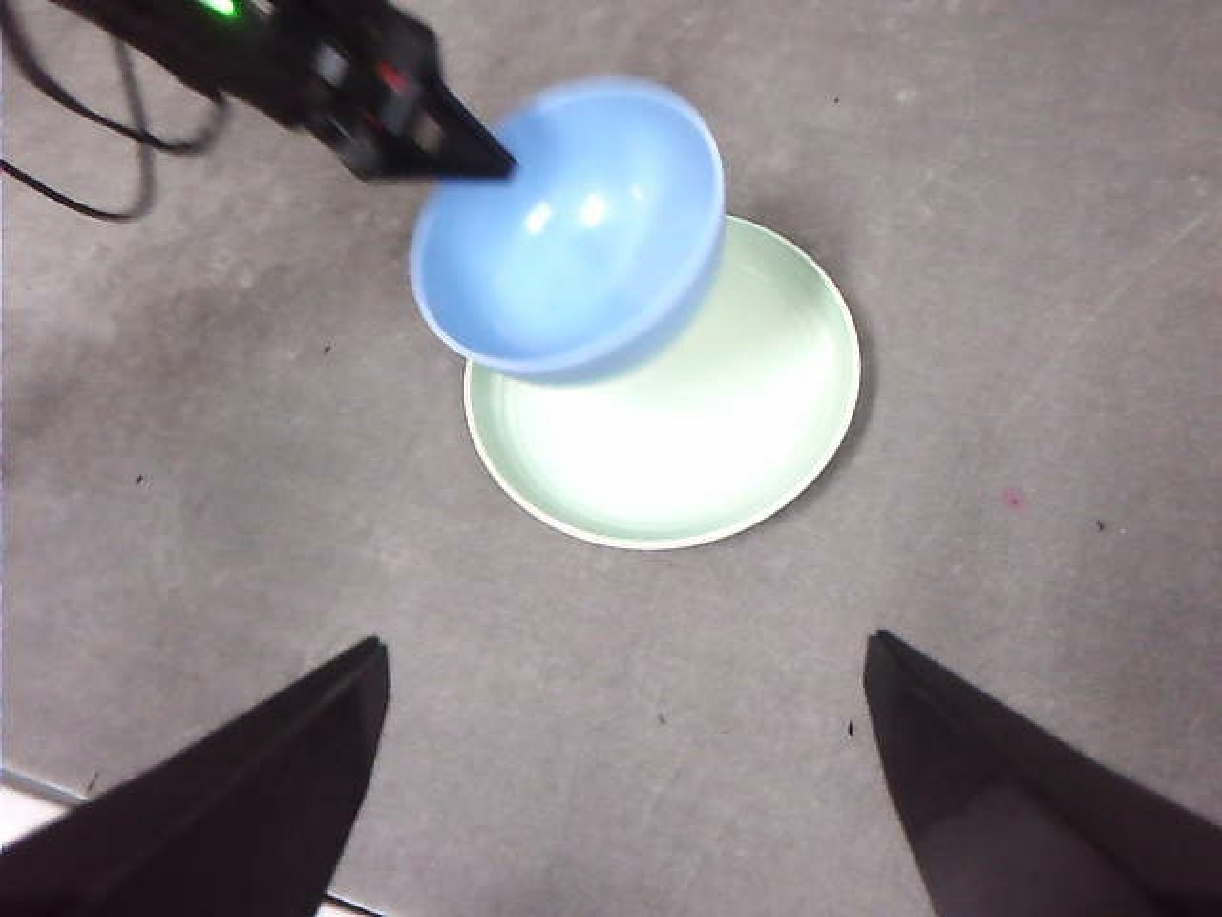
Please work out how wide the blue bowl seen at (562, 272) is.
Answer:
About 0.143 m across.
